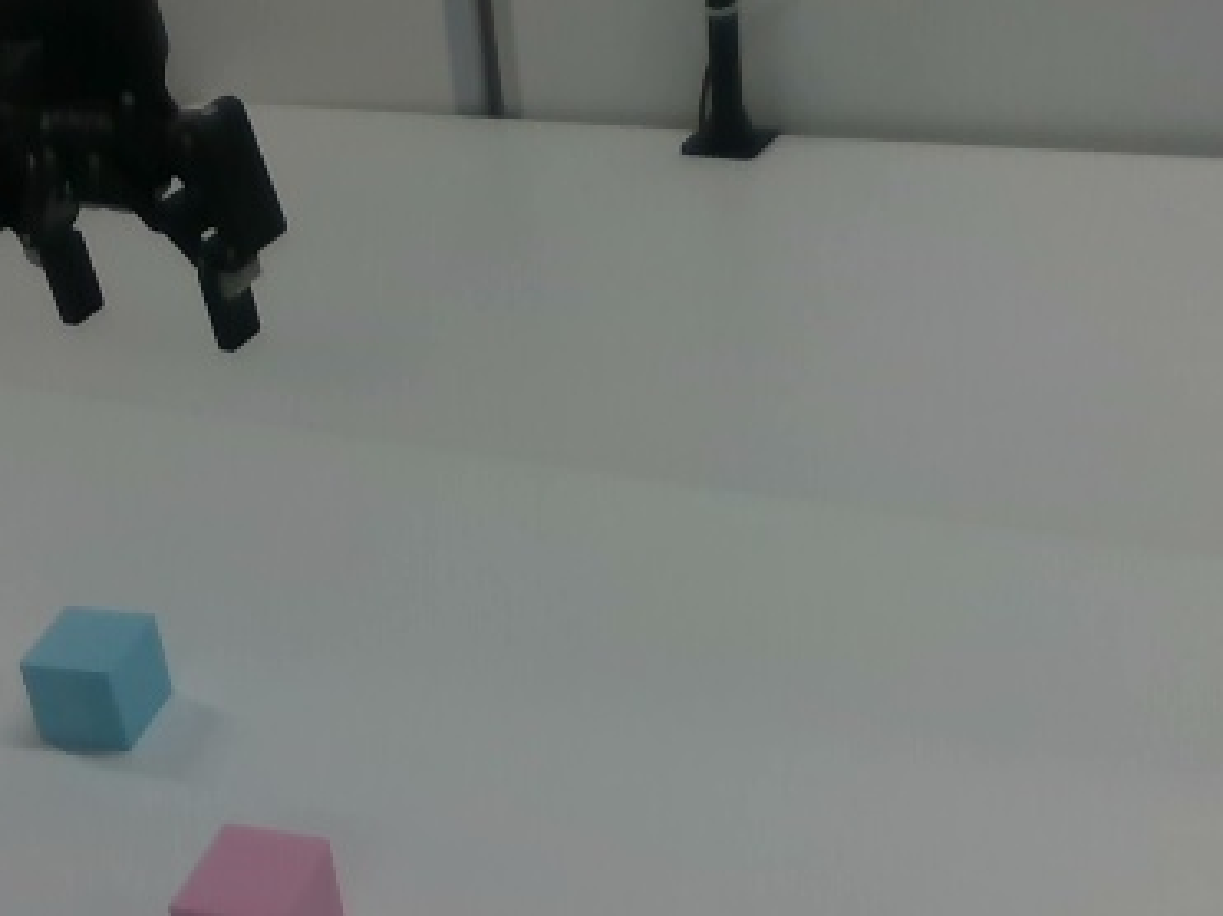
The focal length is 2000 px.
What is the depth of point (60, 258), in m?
0.86
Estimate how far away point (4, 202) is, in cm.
85.2
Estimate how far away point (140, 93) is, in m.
0.77
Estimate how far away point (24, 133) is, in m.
0.81
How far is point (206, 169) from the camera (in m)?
0.77
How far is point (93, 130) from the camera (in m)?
0.79
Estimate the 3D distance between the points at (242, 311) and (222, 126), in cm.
7.9
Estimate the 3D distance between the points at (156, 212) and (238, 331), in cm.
6.0
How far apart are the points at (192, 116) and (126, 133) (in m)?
0.04
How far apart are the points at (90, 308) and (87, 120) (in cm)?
11.1
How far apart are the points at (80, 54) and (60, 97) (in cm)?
1.8
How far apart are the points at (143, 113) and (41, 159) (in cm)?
5.7
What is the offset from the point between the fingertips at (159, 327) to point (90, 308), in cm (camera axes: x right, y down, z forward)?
-3.4, -1.1, 2.4
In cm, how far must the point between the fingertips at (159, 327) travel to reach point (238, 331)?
5.4
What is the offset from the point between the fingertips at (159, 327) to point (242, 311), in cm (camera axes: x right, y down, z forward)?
3.9, -0.2, -4.4
